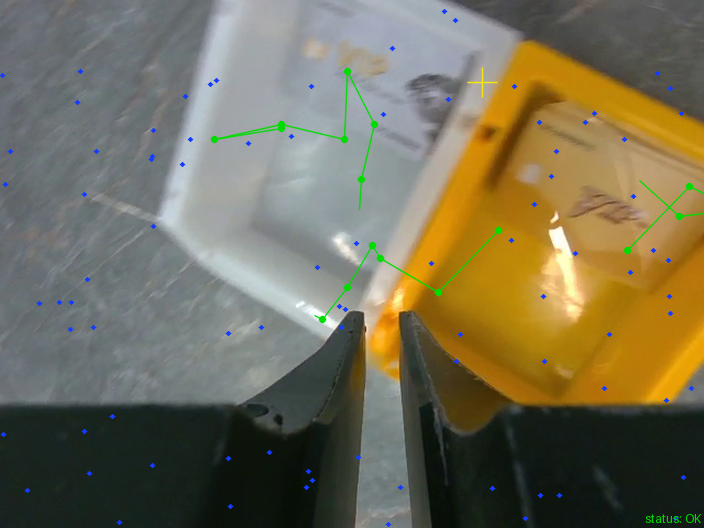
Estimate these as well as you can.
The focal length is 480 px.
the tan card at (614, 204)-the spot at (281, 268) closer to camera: the tan card at (614, 204)
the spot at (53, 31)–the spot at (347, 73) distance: 9 inches
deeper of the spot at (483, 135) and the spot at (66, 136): the spot at (66, 136)
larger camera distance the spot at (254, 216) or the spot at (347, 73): the spot at (254, 216)
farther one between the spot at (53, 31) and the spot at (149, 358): the spot at (149, 358)
